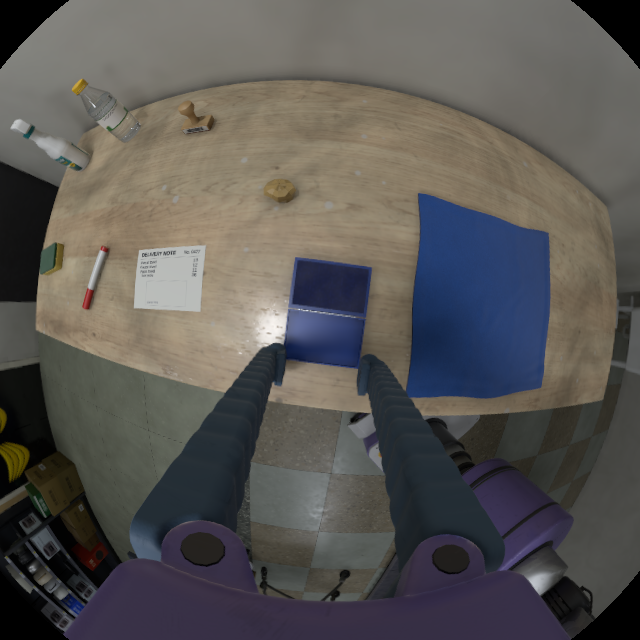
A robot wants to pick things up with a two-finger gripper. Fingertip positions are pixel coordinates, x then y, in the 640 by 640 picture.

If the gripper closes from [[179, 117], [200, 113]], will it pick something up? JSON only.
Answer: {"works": true}

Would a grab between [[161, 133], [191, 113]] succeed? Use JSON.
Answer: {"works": false, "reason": "finger_hits_object"}

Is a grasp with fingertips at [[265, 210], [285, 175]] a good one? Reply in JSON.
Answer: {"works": true}

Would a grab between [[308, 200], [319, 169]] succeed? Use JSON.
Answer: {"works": false, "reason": "misses"}

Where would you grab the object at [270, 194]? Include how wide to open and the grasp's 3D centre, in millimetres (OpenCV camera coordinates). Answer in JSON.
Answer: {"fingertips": [[275, 216], [293, 174]], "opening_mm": 78, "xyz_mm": [-54, -189, 335]}

